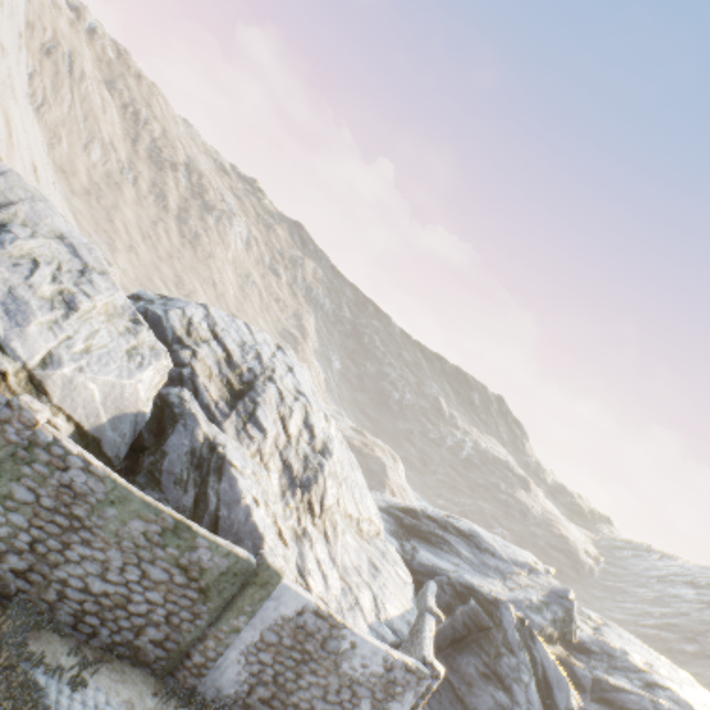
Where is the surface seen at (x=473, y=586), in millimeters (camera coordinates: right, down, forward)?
(5613, 10338, 28433)

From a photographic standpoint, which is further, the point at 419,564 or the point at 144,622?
the point at 419,564

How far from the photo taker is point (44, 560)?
13158 millimetres

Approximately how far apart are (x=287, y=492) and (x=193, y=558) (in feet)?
26.5

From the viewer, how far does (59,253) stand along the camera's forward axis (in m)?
17.1

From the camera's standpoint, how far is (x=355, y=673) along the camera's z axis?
16.2 metres

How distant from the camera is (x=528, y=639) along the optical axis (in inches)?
1052

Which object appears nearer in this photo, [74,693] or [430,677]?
[74,693]

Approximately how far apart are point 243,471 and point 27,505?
614 cm

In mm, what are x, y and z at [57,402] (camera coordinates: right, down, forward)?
(-6523, 921, 14369)

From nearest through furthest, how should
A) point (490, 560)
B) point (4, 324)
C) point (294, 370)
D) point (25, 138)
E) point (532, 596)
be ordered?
1. point (4, 324)
2. point (294, 370)
3. point (532, 596)
4. point (490, 560)
5. point (25, 138)

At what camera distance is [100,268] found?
60.6 feet

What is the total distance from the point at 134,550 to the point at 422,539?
80.9 ft

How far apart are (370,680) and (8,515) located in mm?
9534

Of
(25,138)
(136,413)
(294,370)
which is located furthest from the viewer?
(25,138)

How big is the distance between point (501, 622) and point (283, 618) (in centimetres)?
1464

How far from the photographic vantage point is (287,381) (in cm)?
2715

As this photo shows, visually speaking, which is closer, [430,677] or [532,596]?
[430,677]

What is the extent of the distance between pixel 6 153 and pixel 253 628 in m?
39.0

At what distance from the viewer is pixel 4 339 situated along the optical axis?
13.4 m

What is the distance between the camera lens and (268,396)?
2384cm

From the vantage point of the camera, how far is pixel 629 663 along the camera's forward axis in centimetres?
3425

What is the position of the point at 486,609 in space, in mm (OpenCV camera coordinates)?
(5955, 10885, 27294)
